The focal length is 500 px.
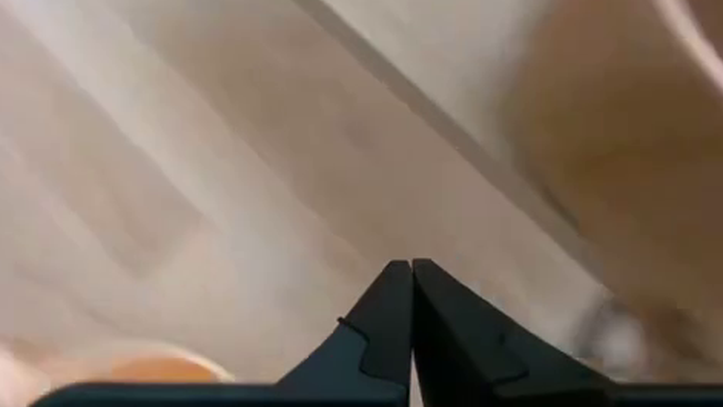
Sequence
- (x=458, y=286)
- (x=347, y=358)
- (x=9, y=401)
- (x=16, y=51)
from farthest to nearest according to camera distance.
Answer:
1. (x=16, y=51)
2. (x=9, y=401)
3. (x=458, y=286)
4. (x=347, y=358)

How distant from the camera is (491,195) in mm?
307

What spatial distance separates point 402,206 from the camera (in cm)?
29.2

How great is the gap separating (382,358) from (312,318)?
8.03 inches

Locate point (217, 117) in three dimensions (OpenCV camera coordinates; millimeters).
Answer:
(-83, -49, 284)

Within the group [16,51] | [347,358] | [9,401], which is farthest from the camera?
[16,51]

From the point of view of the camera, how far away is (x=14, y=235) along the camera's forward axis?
24.2 centimetres

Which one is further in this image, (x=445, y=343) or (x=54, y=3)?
(x=54, y=3)

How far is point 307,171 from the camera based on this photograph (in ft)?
0.937

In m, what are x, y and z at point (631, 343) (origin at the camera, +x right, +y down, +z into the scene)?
(0.161, 0.083, 0.296)

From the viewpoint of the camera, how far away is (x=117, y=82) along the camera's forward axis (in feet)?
0.909

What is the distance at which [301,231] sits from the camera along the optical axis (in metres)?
0.274

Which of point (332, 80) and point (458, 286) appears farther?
point (332, 80)

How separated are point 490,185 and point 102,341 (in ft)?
0.757

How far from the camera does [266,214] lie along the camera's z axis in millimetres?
273

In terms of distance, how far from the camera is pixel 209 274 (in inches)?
10.10

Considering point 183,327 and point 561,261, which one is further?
point 561,261

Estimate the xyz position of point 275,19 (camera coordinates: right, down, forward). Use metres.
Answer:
(-0.055, -0.117, 0.313)

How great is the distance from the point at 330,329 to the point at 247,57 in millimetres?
168

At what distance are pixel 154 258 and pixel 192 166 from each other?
54 millimetres

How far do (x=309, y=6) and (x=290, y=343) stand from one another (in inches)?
8.31

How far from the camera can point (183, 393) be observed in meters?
0.035

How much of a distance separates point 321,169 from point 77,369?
15.7 centimetres
